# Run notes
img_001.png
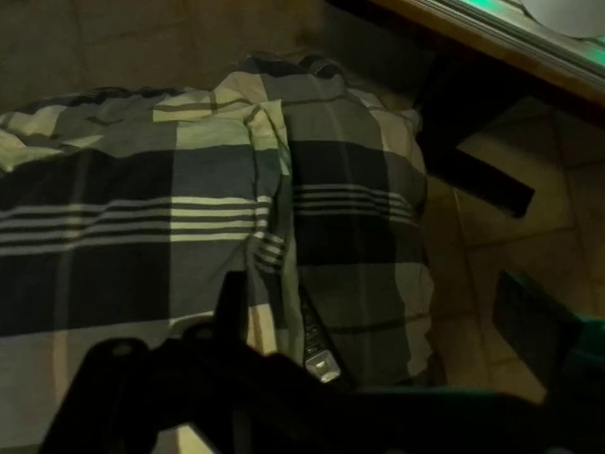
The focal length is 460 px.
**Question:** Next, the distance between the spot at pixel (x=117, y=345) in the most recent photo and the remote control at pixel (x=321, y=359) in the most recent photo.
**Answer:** 44.4cm

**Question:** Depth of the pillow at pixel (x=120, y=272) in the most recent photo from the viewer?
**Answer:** 34.3cm

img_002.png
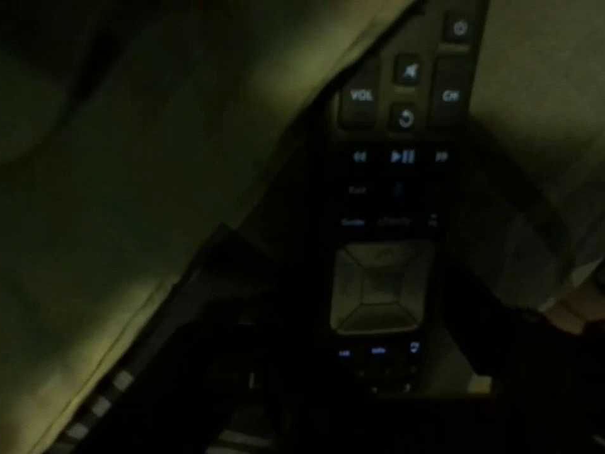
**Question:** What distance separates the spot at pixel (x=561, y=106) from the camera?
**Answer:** 14.3cm

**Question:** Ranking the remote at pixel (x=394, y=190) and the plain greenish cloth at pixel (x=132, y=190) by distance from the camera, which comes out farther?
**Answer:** the remote

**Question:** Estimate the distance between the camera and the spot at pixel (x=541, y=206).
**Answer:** 15.6cm

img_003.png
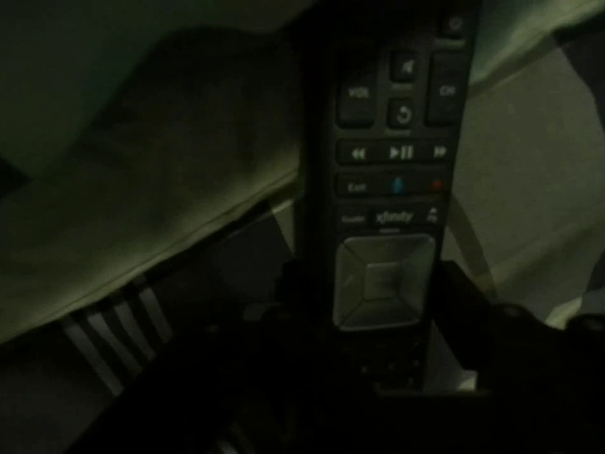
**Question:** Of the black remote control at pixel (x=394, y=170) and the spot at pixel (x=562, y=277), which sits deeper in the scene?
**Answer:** the spot at pixel (x=562, y=277)

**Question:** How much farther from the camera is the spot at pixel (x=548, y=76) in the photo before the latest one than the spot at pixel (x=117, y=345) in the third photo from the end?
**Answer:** 3.2cm

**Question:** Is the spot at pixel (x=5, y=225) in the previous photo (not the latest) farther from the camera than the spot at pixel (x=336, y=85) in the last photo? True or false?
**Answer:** false

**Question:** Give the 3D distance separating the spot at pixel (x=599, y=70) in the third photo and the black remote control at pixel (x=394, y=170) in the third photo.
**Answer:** 15.2cm

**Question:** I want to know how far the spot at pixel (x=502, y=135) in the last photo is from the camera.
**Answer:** 20.9cm

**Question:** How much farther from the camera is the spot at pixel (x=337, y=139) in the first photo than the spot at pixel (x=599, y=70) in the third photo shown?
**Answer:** 39.0cm

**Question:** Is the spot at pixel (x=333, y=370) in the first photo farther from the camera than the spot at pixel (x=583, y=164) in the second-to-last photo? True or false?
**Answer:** true

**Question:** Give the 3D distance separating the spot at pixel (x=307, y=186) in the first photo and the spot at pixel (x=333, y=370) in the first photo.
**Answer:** 22.0cm

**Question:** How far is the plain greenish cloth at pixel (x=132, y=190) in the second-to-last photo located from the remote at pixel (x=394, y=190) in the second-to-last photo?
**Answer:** 6.8cm

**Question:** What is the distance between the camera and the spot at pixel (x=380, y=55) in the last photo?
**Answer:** 12.0cm

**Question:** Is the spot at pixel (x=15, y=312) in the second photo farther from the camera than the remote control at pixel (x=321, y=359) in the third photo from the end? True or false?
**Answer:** false

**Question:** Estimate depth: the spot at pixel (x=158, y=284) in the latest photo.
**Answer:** 18.0cm

